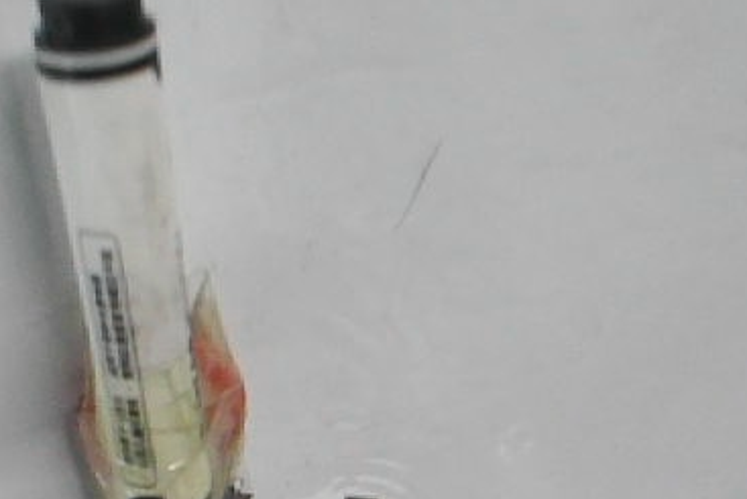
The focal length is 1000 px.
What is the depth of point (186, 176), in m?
0.16
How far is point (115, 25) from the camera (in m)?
0.14
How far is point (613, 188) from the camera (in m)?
0.19
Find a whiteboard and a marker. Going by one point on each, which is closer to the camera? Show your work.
Whiteboard: at (538, 117), depth ≈ 18.2 cm
Marker: at (96, 39), depth ≈ 13.8 cm
Depths: 13.8 < 18.2
Answer: marker
